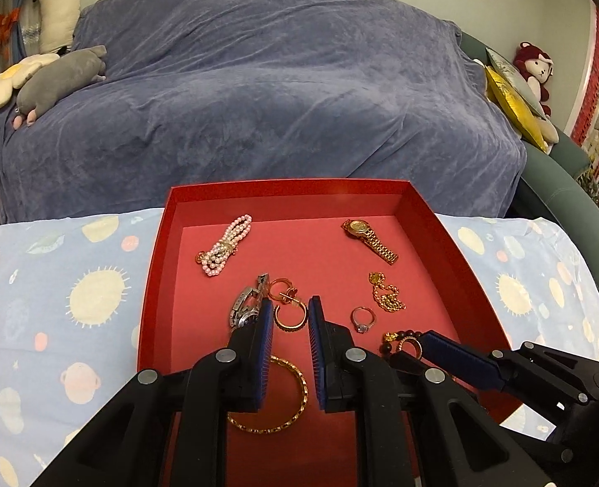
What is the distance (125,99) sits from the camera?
51.0 cm

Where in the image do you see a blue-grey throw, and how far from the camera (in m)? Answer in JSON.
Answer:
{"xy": [271, 88], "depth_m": 0.585}

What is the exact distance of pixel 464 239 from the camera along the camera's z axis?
0.284m

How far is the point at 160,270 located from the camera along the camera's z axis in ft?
0.544

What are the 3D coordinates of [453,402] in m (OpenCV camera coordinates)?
(0.045, 0.045, 0.054)

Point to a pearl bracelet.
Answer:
(225, 246)

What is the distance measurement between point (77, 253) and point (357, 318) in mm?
280

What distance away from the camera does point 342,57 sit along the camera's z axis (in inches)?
31.45

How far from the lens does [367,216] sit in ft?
0.910

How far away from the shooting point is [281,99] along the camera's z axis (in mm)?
576

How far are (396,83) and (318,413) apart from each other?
1020mm

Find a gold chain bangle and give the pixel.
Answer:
(283, 396)

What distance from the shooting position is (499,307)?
218 millimetres

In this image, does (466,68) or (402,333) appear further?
(466,68)

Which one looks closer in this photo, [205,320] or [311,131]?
[205,320]

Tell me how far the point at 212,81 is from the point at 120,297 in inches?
25.78

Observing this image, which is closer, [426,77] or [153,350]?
[153,350]

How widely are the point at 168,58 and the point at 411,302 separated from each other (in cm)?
109.0

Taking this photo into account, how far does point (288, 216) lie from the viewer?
25.5 cm

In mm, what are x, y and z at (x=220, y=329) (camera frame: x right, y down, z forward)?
(-58, 63, 177)

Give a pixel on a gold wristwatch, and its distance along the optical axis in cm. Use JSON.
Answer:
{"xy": [371, 236], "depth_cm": 24.4}

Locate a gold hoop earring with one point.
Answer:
(290, 319)

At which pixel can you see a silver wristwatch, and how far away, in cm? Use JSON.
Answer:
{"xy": [244, 308], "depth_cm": 17.8}
